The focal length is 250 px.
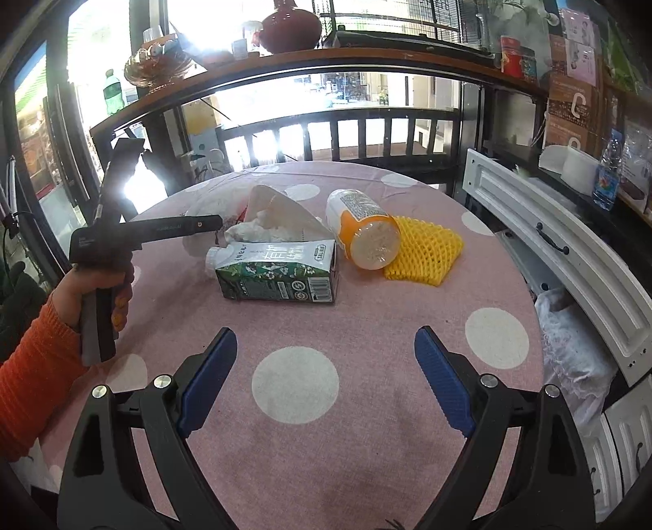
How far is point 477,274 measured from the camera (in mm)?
251

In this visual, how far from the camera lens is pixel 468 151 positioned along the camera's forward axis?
2.104ft

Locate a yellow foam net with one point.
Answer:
[424,253]

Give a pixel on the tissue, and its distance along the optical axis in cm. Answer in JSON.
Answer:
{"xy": [261, 232], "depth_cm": 26.6}

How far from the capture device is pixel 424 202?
383 millimetres

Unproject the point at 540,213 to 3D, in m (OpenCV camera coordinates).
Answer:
(0.502, -0.120, 0.427)

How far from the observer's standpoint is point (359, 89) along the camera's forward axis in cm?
103.2

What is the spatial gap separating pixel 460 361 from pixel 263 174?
1.870ft

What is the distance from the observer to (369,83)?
1.017m

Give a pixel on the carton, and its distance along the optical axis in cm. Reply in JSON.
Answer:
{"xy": [277, 273], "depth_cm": 22.0}

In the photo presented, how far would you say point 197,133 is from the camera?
40.68 inches

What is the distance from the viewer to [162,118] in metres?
0.737

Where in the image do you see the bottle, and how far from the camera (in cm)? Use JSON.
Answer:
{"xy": [362, 228], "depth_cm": 22.3}

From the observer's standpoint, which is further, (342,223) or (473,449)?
(342,223)

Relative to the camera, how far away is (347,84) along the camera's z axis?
3.315ft

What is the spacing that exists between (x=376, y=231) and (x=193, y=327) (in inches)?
8.25

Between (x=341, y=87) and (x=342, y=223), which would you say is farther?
(x=341, y=87)

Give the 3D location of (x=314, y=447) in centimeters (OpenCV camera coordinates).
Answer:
(-0.9, 12.8, 14.1)

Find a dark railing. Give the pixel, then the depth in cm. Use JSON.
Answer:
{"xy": [366, 130], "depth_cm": 114.8}

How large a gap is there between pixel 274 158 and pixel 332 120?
349 mm

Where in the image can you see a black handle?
[549,236]

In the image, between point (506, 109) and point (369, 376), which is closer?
point (369, 376)

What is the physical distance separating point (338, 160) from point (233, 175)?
78.8 cm
